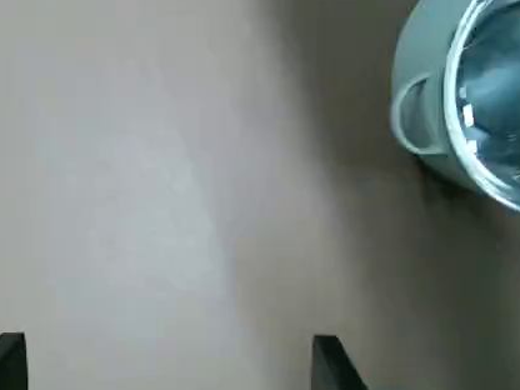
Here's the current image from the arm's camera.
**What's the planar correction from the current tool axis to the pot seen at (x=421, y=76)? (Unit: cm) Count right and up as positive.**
(+19.4, +10.9)

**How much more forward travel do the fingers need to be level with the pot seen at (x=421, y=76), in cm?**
27.4

